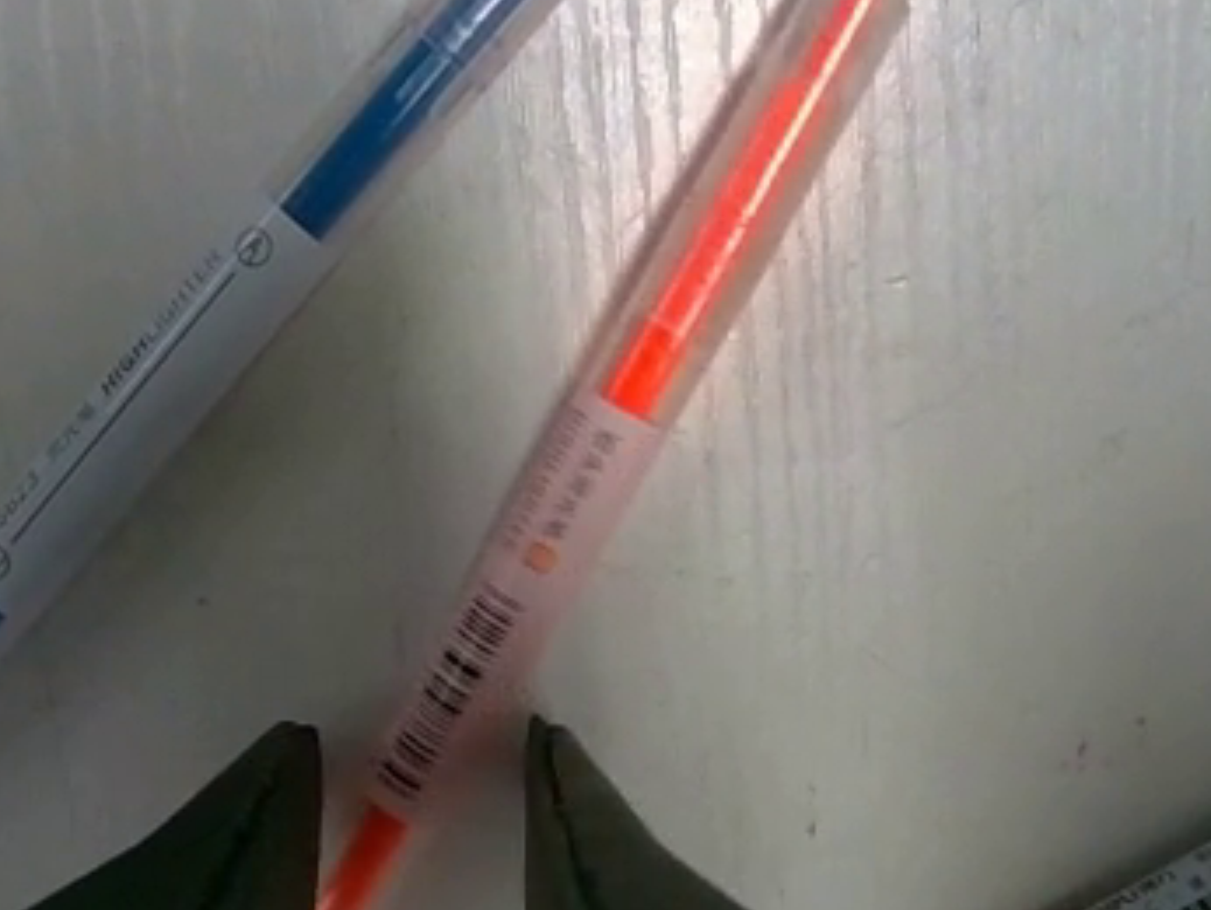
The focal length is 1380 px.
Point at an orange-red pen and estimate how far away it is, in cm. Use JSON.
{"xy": [806, 75], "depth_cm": 12.9}
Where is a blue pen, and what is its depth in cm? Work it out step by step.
Position in the image: (278, 246)
Endpoints: (164, 302), (244, 369)
Apparent size = √((244 − 164)² + (369 − 302)²) = 104 px
True size ≈ 1.0 cm
Depth = focal length × true size ÷ apparent size = 1380 × 1.0 ÷ 104 = 13.3 cm
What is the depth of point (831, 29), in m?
0.127
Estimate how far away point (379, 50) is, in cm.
12.7
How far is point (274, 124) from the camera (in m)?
0.129
